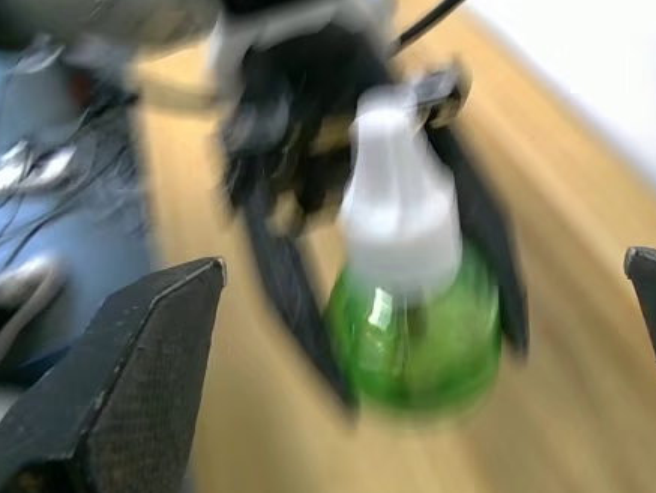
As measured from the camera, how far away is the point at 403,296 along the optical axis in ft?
0.438

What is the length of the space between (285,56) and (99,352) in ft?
0.400

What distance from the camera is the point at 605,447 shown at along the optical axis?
10.91 inches

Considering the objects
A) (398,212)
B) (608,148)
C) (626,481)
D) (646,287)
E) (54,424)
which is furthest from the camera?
(608,148)

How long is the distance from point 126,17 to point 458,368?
0.194 meters

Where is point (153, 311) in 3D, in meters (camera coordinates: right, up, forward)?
(-0.022, -0.008, 0.078)

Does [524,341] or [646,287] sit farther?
[524,341]

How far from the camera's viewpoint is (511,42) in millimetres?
483

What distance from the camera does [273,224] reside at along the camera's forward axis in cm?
16.1

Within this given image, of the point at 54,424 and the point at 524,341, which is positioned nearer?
the point at 54,424

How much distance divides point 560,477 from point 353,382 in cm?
18.2

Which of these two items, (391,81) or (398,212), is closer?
(398,212)

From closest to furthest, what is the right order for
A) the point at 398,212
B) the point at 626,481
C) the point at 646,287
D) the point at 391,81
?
the point at 646,287, the point at 398,212, the point at 391,81, the point at 626,481

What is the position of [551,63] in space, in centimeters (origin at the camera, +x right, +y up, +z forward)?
(17.5, 14.3, 43.8)

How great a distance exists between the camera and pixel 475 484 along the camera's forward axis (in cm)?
27.9

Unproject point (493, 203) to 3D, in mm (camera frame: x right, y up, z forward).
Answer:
(44, 11, 154)

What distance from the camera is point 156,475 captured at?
75 millimetres

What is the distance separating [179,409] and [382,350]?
6.4 cm

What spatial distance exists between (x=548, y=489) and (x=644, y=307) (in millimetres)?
208

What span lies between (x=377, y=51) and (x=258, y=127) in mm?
44

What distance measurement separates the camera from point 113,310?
0.262ft

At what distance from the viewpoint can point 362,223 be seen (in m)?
0.126

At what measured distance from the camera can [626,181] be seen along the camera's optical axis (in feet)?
1.248
